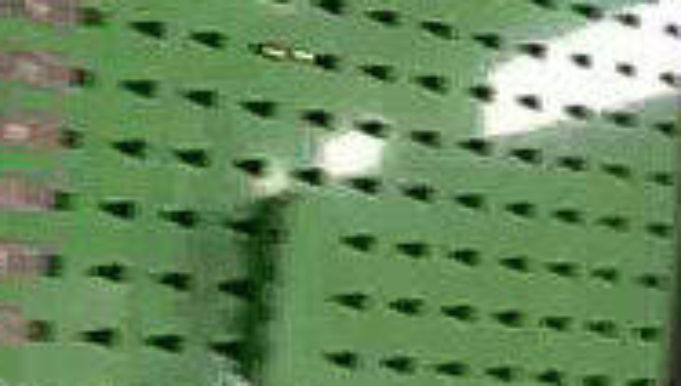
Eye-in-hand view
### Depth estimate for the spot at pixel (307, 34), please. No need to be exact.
Approximately 67 cm

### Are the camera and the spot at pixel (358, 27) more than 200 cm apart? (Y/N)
N

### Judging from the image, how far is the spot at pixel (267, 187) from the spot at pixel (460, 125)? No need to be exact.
Approximately 18 cm

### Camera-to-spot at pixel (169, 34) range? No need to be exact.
Approximately 64 cm

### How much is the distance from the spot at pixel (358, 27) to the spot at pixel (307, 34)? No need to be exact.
Approximately 5 cm

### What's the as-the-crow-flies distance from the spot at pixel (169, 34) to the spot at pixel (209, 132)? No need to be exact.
Approximately 9 cm

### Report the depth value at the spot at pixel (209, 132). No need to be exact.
Approximately 65 cm

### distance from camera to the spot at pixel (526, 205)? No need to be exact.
Approximately 73 cm

